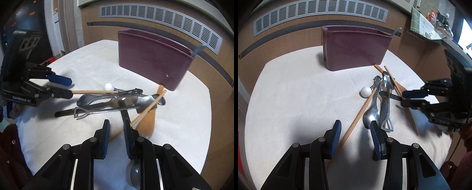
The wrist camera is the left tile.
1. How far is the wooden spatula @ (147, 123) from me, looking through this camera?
about 14.5 cm
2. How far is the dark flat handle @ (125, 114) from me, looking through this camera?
about 16.2 cm
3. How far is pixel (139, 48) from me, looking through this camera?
about 17.8 cm
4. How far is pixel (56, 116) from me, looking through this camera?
about 15.3 cm
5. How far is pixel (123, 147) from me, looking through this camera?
about 12.7 cm
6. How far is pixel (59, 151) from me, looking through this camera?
about 5.7 cm
